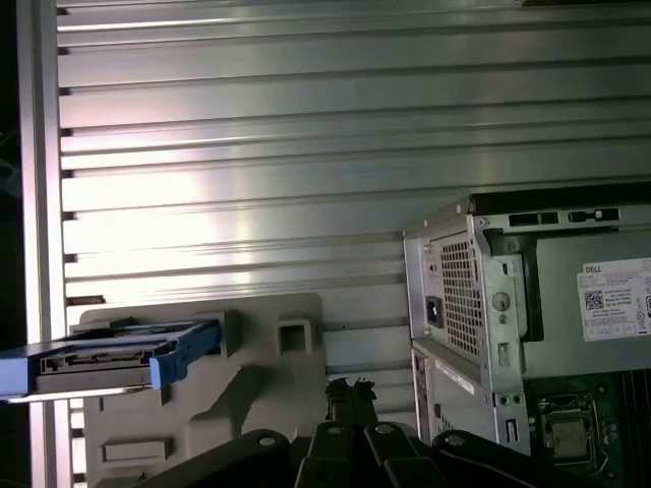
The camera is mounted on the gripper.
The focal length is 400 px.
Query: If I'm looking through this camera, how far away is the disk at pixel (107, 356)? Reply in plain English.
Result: Seen from the camera, the disk at pixel (107, 356) lies at a depth of 21.6cm.
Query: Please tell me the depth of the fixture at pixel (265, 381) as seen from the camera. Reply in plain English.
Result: From the viewpoint of this photo, the fixture at pixel (265, 381) is 36.2cm away.
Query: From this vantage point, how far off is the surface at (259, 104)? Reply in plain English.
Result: From the viewpoint of this photo, the surface at (259, 104) is 38.4cm away.
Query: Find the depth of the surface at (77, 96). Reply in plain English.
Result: The surface at (77, 96) lies at roughly 38.0cm from the camera.
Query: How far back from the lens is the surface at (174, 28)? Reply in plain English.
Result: In camera coordinates, the surface at (174, 28) has a depth of 38.6cm.
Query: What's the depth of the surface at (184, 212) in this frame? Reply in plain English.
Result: The surface at (184, 212) is at a depth of 37.7cm.
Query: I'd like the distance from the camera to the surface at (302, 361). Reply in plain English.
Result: From the viewpoint of this photo, the surface at (302, 361) is 36.4cm away.
